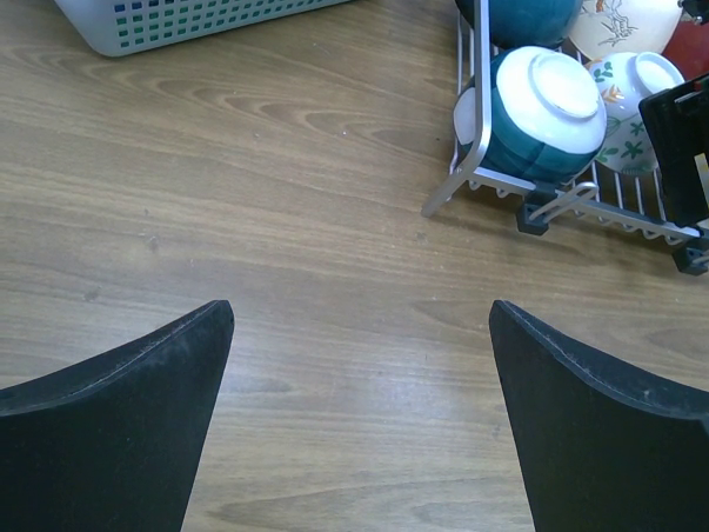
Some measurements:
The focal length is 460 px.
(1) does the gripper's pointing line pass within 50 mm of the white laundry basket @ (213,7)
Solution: No.
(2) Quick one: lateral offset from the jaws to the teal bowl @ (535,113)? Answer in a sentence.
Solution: Centering the tool tip on the teal bowl @ (535,113) calls for a sideways translation of 112 mm right.
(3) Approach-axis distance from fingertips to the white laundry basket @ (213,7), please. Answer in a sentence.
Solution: The forward distance from the fingertips along the tool axis to the white laundry basket @ (213,7) is 271 mm.
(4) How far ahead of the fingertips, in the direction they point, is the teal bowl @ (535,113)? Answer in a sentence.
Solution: Only counting the approach direction, the teal bowl @ (535,113) is forward of the fingertip plane by 190 mm.
